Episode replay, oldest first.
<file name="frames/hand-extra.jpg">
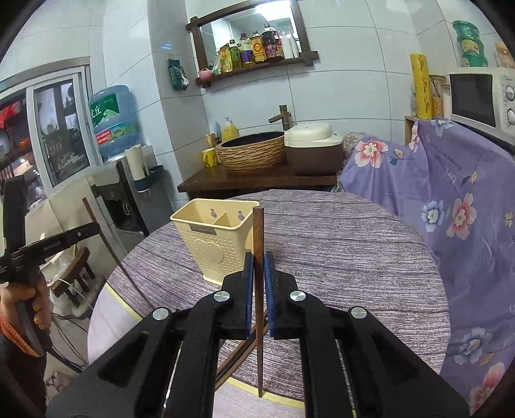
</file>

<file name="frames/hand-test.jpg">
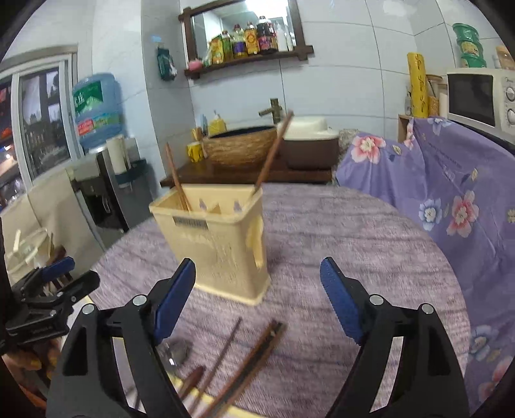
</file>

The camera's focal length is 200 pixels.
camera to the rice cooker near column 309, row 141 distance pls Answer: 24.6 inches
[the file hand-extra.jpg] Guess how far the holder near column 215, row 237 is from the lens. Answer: 10.9 inches
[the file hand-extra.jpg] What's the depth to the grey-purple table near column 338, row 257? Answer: 14.1 inches
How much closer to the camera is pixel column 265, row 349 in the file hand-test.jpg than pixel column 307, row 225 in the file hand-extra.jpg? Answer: 11.0 inches
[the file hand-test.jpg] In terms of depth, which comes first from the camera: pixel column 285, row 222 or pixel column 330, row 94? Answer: pixel column 285, row 222
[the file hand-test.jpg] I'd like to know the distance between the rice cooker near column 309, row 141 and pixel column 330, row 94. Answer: 21.9 inches
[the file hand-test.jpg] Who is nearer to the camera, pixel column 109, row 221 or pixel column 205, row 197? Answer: pixel column 205, row 197
